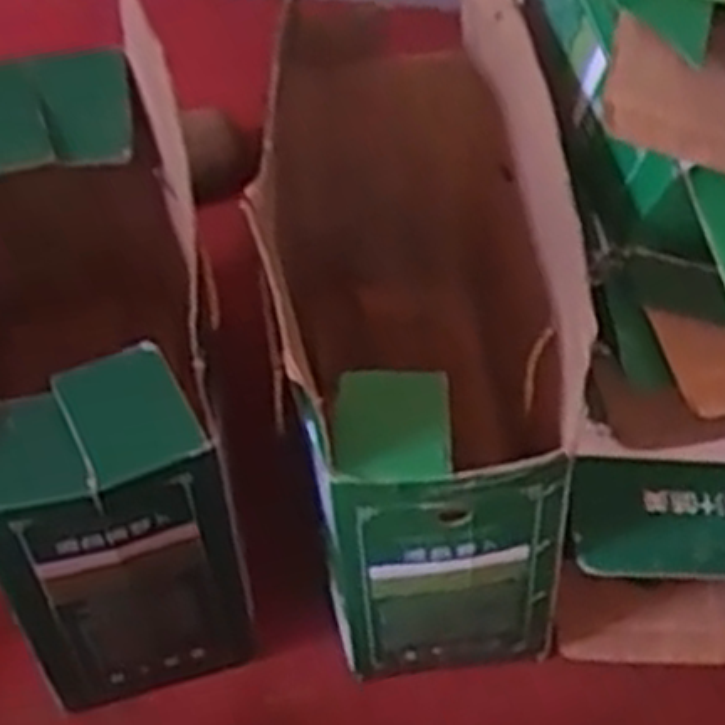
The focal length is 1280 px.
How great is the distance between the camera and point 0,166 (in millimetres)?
787

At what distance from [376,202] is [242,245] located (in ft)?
0.761

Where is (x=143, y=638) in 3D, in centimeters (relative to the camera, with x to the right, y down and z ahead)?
(-13.5, 17.2, 81.1)

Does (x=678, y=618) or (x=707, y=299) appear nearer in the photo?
(x=707, y=299)

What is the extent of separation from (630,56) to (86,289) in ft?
1.524

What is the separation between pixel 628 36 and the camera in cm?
69.4

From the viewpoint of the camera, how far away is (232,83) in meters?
1.130

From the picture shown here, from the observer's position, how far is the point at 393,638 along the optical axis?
83.6cm

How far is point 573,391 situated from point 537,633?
0.251 metres

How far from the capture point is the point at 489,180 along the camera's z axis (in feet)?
3.308

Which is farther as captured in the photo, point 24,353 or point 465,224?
point 465,224

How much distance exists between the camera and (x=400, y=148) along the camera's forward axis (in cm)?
95.6

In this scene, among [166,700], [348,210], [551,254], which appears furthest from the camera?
[348,210]

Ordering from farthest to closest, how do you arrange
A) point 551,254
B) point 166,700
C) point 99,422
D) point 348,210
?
1. point 348,210
2. point 166,700
3. point 551,254
4. point 99,422

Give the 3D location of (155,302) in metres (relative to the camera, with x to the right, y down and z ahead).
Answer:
(-0.155, -0.045, 0.996)

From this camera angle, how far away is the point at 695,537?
0.810 meters

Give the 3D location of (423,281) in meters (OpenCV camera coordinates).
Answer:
(0.051, -0.067, 1.057)

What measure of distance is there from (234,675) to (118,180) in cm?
33.8

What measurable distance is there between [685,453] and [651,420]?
0.106 ft

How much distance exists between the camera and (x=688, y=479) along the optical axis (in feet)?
2.731

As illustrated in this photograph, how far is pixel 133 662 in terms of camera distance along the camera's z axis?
0.829m

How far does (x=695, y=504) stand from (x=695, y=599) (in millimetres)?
122

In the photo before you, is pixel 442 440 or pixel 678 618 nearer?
pixel 442 440
